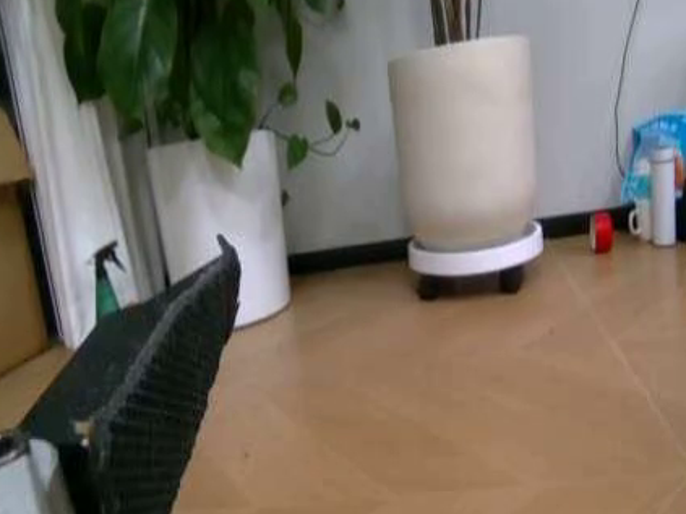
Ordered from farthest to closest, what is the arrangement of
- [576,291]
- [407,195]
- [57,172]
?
[57,172] → [407,195] → [576,291]

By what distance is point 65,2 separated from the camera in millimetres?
1421

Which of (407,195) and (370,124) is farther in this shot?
(370,124)

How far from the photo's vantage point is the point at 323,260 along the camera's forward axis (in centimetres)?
199.0

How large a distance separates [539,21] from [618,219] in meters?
0.572

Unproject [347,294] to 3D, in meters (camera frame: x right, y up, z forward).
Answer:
(0.020, -0.088, 1.671)

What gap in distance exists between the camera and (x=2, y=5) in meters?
1.554

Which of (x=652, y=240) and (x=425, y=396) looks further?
(x=652, y=240)

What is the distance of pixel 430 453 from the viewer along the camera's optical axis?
2.644ft

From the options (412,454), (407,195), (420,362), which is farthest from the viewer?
(407,195)

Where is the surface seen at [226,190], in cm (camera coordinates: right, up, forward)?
(-31.4, 13.7, 149.8)

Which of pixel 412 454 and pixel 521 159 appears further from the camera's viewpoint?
pixel 521 159

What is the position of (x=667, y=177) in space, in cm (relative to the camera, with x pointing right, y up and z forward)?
(93.7, 17.3, 141.6)

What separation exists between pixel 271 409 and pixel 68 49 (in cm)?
96.8

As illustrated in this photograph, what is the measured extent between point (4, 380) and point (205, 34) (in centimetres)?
89.6

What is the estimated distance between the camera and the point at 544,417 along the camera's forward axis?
821 mm

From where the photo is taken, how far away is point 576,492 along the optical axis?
0.652 metres

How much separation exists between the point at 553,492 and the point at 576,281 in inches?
31.25

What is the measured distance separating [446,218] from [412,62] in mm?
309

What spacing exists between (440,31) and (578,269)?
643mm

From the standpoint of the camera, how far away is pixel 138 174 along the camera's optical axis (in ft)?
5.954

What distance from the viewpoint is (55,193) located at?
160.1 cm

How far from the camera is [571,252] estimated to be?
5.180 ft
